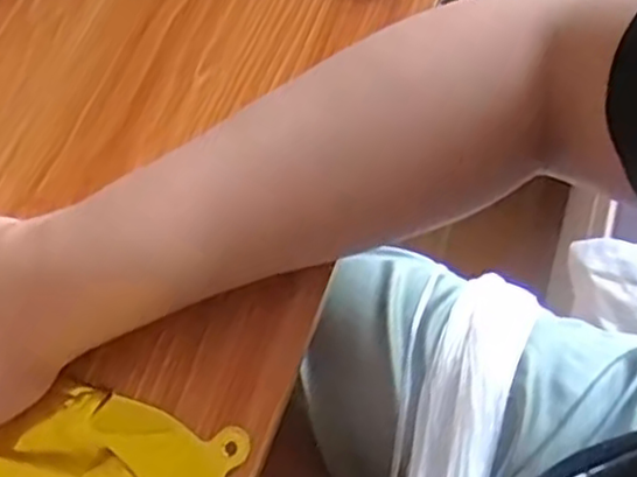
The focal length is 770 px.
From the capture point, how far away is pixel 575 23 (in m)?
0.320

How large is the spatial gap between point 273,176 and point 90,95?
0.135 metres

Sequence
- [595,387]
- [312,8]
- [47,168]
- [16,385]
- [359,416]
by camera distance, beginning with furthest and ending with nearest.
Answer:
[359,416] → [595,387] → [312,8] → [47,168] → [16,385]

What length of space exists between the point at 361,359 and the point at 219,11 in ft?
0.994

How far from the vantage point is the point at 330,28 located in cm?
41.4

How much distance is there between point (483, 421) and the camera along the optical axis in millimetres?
526

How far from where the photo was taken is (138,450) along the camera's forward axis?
32.1 centimetres

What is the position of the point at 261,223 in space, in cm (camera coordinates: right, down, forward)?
(-2.3, -0.7, 31.8)

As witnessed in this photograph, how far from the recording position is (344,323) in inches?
23.45

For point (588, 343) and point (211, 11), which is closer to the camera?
point (211, 11)

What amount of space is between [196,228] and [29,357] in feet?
0.267

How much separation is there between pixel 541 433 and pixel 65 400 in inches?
12.62

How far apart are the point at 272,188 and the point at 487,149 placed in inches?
4.10

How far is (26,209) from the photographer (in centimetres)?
36.3

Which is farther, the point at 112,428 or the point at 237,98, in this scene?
the point at 237,98

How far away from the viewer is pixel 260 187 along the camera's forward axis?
1.018ft

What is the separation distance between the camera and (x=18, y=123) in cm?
38.1

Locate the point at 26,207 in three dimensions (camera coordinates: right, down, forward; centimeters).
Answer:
(-13.8, -1.5, 36.4)

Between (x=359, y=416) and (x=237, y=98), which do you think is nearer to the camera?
(x=237, y=98)

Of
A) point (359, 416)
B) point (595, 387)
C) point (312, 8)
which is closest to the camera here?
point (312, 8)

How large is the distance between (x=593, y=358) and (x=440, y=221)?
10.20 inches

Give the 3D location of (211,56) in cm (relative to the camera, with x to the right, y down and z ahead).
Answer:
(-5.6, -9.5, 39.6)

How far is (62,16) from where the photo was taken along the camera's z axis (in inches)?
15.82
